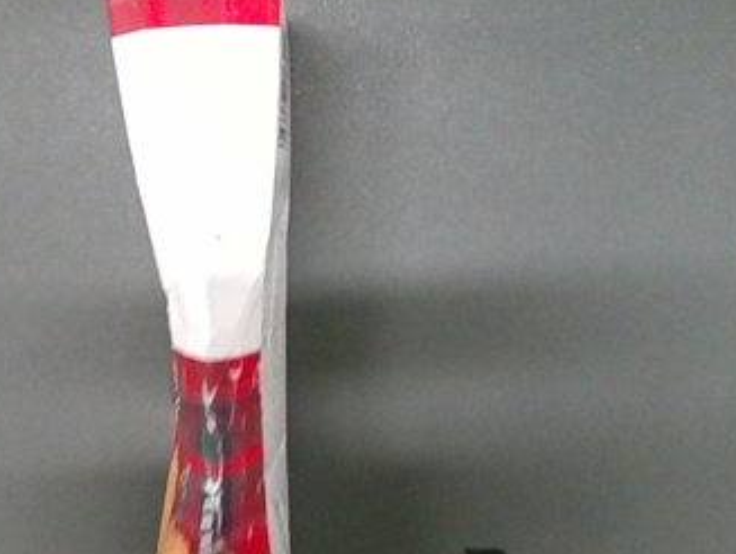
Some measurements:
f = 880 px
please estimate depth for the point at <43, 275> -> about 300 millimeters
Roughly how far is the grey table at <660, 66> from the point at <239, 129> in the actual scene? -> about 165 millimeters
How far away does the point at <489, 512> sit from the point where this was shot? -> about 315 millimeters
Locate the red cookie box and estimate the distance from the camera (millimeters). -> <205, 406>, 198 millimeters
